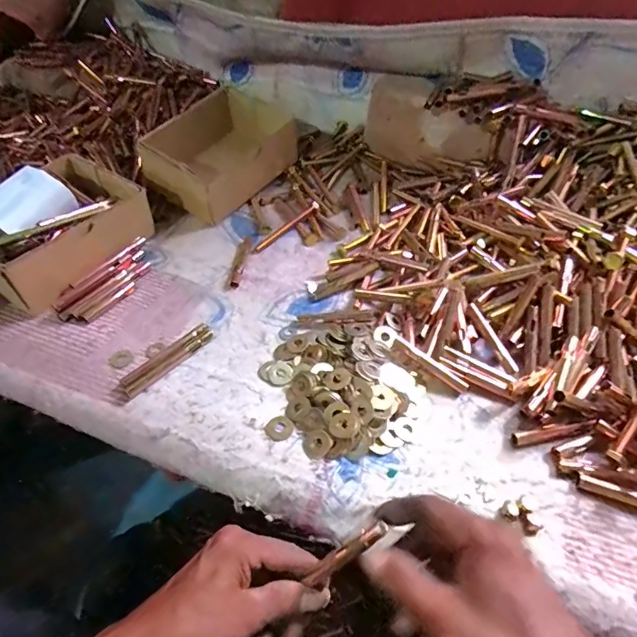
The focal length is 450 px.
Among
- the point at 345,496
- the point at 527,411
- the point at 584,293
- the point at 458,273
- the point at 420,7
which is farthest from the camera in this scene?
the point at 420,7

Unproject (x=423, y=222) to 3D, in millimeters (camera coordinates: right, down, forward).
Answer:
(138, -127, 592)

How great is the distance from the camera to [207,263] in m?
0.555

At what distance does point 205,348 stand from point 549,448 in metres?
0.347

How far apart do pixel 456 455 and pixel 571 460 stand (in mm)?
96

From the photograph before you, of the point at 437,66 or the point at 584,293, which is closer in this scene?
the point at 584,293

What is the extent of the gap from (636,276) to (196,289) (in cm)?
49.2

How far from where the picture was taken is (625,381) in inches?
17.04

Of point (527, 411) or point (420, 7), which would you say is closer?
point (527, 411)

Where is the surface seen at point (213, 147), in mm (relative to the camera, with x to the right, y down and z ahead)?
(-161, -262, 691)

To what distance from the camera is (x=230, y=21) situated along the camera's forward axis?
0.665 meters

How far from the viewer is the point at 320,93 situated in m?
0.739

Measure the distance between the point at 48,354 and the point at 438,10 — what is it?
0.835 meters

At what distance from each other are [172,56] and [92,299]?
1.927 ft

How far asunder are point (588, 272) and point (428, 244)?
0.589 ft

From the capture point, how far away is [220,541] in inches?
12.06

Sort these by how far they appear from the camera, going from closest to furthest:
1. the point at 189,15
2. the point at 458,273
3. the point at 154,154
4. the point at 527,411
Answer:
1. the point at 527,411
2. the point at 458,273
3. the point at 154,154
4. the point at 189,15

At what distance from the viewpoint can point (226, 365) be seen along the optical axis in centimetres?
46.7

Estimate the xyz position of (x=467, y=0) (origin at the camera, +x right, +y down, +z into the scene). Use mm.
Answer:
(260, -555, 785)

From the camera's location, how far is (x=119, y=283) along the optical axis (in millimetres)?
520

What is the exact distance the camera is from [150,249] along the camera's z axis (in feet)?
1.861

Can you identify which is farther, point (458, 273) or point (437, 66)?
point (437, 66)

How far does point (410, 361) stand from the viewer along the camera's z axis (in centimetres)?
45.2
